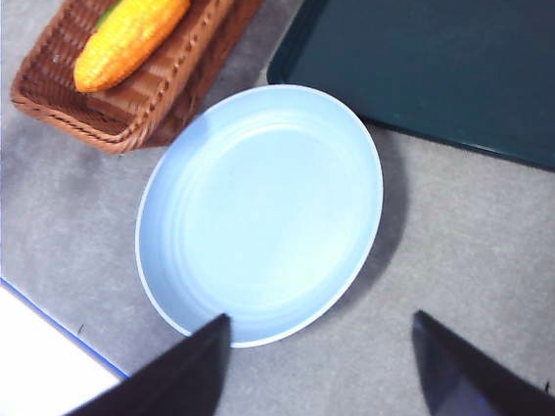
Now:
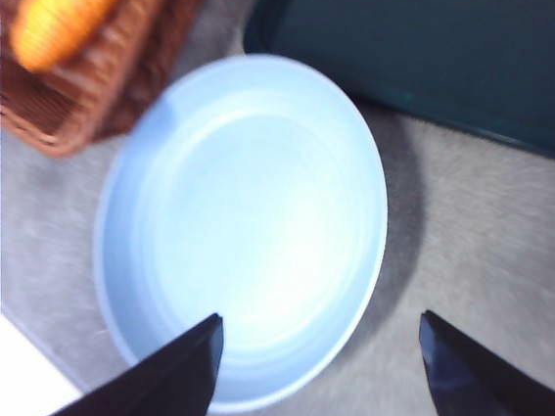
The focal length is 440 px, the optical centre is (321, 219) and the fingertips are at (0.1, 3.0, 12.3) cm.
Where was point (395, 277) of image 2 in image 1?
[386, 246]
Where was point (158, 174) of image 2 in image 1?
[192, 176]
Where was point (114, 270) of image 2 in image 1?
[150, 249]
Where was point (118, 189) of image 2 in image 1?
[158, 187]
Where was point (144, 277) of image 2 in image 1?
[174, 258]
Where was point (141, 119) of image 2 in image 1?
[180, 135]
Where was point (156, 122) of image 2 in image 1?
[194, 135]
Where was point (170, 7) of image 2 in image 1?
[214, 48]
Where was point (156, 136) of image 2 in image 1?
[193, 146]
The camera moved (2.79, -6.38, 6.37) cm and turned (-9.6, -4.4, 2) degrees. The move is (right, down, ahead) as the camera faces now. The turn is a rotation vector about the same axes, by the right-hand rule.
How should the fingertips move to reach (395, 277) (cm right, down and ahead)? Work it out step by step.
Same point in image 1: (386, 246)
Lens distortion: small
With the camera's turn undone = (386, 246) rotated by (9.6, 4.4, -2) degrees = (421, 169)
Disparity in y = 169 − 277 = -108 px
Pixels from centre = 169 − 219 = -50 px
Depth = (focal length × move down − pixels from centre × move ahead) / disparity = (440 × (-6.38) − (-50) × 6.37) / (-108) = (-2807.2 − (-318.5)) / (-108) = -2488.7 / (-108) = 23.0 cm
Right of the camera = (x − centre x) × depth / focal length = (395 − 321) × 23.0 / 440 = 3.9 cm
Down from the camera = (y − centre y) × depth / focal length = (277 − 219) × 23.0 / 440 = 3.0 cm
From the fingertips = (right, down, depth) − fingertips = (3.9, 3.0, 23.0) − (0.1, 3.0, 12.3) = (3.8, 0.0, 10.7) cm
Between the fingers? no
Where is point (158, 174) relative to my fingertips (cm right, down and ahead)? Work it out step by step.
Same point in image 1: (192, 176)
Lens distortion: small
With the camera's turn undone = (192, 176) rotated by (9.6, 4.4, -2) degrees = (222, 105)
Disparity in y = 105 − 174 = -69 px
Pixels from centre = 105 − 219 = -114 px
Depth = (focal length × move down − pixels from centre × move ahead) / disparity = (440 × (-6.38) − (-114) × 6.37) / (-69) = (-2807.2 − (-726.18)) / (-69) = -2081.02 / (-69) = 30.2 cm
Right of the camera = (x − centre x) × depth / focal length = (158 − 321) × 30.2 / 440 = -11.2 cm
Down from the camera = (y − centre y) × depth / focal length = (174 − 219) × 30.2 / 440 = -3.1 cm
From the fingertips = (right, down, depth) − fingertips = (-11.2, -3.1, 30.2) − (0.1, 3.0, 12.3) = (-11.3, -6.1, 17.9) cm
Between the fingers? no
